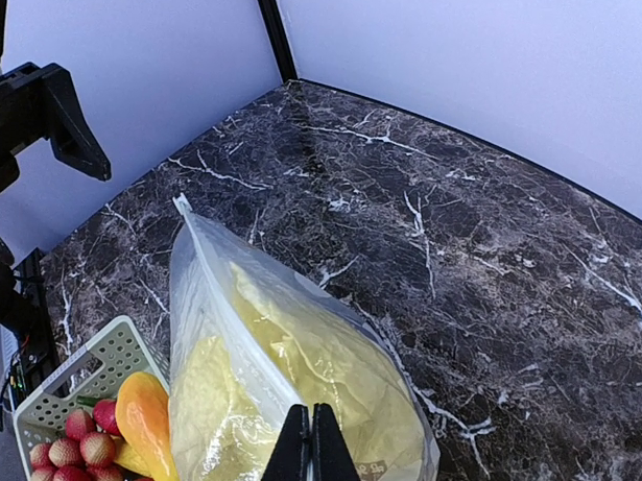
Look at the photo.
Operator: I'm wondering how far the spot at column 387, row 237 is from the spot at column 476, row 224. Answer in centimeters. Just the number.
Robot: 11.6
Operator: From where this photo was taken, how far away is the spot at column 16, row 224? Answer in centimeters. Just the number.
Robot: 54.1
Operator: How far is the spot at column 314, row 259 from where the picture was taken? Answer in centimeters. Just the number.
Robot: 44.3
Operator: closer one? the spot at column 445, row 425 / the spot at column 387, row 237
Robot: spot at column 445, row 425
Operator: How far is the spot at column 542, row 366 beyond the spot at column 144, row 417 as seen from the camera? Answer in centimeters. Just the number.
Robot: 5.0
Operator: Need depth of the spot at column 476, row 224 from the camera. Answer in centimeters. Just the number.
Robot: 42.5
